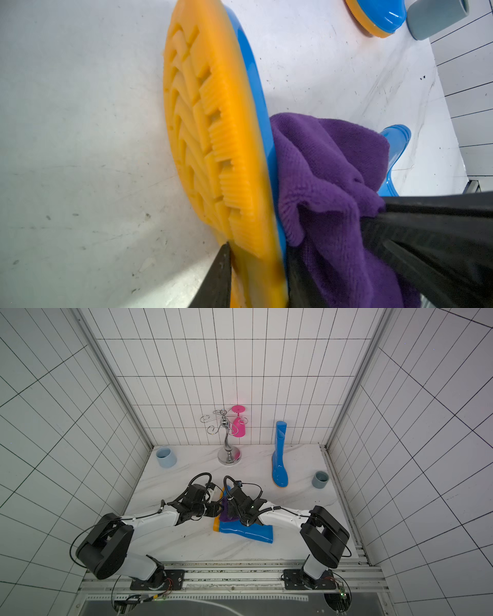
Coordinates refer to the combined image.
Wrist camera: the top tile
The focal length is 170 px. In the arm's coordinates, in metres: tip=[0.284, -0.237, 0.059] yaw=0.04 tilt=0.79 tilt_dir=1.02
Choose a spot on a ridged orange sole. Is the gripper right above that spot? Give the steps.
Ridged orange sole: pixel (203, 127)
Where the gripper would land: (224, 233)
Offset right in the image ≈ -0.034 m
Offset up in the image ≈ 0.055 m
Image right, in the arm's axes = (cos(yaw), sin(yaw)) = (cos(0.04), sin(0.04)) = (0.999, 0.040)
Image up, in the arm's axes = (-sin(yaw), cos(yaw)) = (-0.040, 0.999)
Move = offset right · image right + offset up · image up = -0.034 · (0.999, 0.040) + 0.055 · (-0.040, 0.999) = (-0.036, 0.054) m
Target = tip + move = (0.284, -0.237) + (-0.036, 0.054) = (0.248, -0.183) m
Distance to move = √((-0.036)² + 0.054²) = 0.065 m
Lined up (within 0.02 m)? 0.065 ≥ 0.02, so no
